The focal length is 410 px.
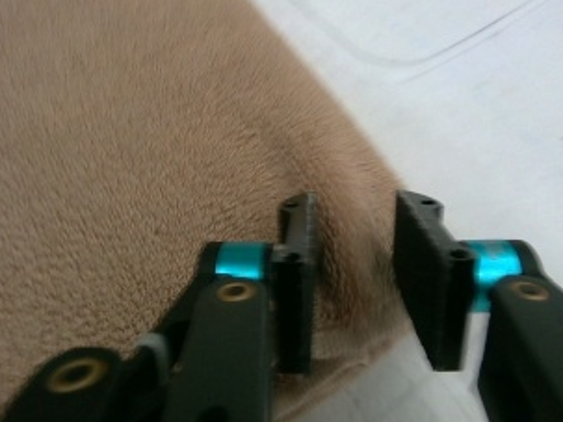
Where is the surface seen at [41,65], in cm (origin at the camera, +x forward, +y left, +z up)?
(16.9, 9.6, 5.8)

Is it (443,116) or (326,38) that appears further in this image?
(326,38)

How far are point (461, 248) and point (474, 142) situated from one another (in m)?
0.089

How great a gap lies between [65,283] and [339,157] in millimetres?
83

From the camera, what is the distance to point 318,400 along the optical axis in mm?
94

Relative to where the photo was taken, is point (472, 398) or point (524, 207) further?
point (524, 207)

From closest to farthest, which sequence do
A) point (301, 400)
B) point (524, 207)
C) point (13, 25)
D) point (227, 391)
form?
point (227, 391), point (301, 400), point (524, 207), point (13, 25)

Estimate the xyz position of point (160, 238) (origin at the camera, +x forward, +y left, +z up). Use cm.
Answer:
(11.7, 3.4, -0.8)

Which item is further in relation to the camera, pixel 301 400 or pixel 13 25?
pixel 13 25

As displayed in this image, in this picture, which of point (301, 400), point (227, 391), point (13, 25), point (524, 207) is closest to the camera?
point (227, 391)

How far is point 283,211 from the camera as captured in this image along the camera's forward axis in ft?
0.316

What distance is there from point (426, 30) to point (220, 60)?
0.297ft

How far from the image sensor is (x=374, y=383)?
10.3cm

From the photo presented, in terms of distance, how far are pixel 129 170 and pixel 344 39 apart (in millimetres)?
107

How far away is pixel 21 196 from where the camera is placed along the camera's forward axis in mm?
131

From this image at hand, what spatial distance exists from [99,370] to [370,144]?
4.44 inches

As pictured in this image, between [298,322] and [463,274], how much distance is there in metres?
0.032

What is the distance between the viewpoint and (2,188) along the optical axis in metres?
0.134

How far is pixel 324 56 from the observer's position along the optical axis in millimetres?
172

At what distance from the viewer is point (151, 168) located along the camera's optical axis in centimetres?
13.4

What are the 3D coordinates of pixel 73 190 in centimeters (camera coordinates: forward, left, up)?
(13.1, 6.4, 0.6)

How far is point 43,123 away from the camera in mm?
151

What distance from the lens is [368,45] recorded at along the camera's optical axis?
172mm
